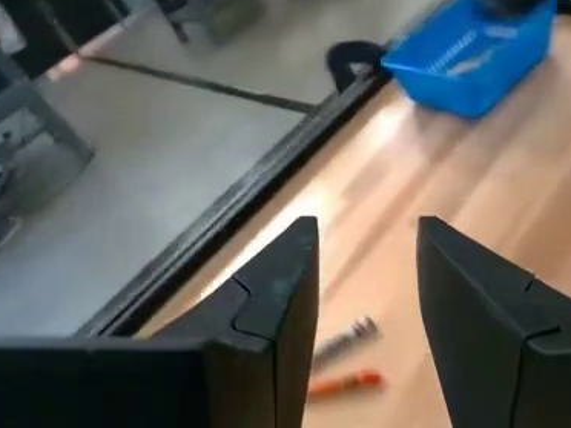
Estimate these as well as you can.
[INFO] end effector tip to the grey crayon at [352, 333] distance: 0.26 meters
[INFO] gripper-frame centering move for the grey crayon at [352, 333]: right 0.01 meters; down 0.18 meters
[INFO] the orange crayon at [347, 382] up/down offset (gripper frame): down 0.19 meters
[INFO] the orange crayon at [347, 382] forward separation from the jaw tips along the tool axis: 0.16 meters
